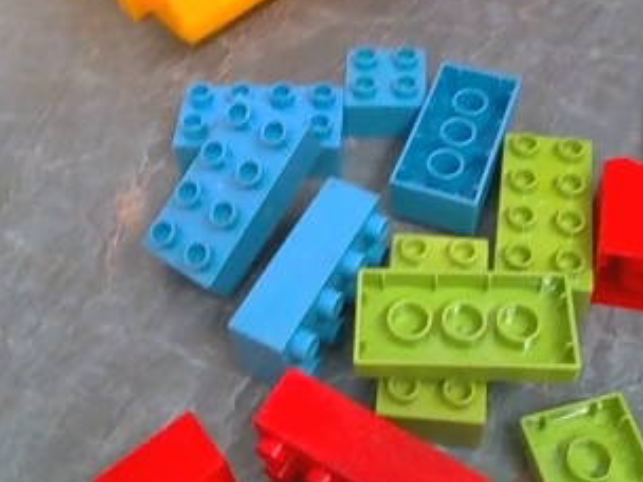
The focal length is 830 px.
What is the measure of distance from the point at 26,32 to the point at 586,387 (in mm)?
290

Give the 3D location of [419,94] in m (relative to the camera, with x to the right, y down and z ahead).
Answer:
(0.038, -0.057, 0.318)

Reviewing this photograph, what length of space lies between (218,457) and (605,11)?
261mm

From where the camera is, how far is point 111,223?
1.043 ft

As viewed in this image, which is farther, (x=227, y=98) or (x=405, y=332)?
(x=227, y=98)

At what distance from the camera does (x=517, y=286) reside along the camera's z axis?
0.26 meters

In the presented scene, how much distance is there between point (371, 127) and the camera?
327 millimetres

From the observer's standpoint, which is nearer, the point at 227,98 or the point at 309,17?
the point at 227,98

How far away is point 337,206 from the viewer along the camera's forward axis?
27.5cm

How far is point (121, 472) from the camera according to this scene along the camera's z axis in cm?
23.1

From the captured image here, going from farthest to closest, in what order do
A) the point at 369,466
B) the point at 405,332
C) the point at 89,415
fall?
1. the point at 89,415
2. the point at 405,332
3. the point at 369,466

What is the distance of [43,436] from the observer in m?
0.27

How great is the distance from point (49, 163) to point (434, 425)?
18.7cm

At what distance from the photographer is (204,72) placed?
36.0 centimetres

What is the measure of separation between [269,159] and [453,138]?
73 mm

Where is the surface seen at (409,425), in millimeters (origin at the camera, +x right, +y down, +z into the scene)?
(26, 54, 252)

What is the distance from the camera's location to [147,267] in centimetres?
30.5

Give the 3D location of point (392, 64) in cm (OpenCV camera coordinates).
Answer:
(2.9, -7.1, 32.8)

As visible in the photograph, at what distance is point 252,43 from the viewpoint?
369 millimetres

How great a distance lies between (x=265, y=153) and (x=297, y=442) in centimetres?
10.0

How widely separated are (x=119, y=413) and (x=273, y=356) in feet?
0.19

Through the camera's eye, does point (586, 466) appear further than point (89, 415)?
No

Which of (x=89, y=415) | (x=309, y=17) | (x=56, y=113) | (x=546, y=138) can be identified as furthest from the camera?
(x=309, y=17)
